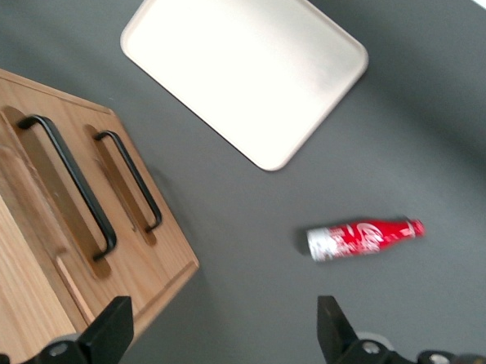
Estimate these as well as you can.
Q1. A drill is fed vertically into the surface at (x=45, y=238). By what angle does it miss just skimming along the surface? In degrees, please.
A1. 3°.

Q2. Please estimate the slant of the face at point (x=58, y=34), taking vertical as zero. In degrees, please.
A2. 90°.

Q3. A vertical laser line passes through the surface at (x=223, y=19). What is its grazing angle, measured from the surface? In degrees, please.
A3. 90°.

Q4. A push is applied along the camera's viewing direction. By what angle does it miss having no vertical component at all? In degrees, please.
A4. 82°.

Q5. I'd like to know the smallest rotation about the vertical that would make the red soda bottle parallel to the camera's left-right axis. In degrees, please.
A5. 11°.

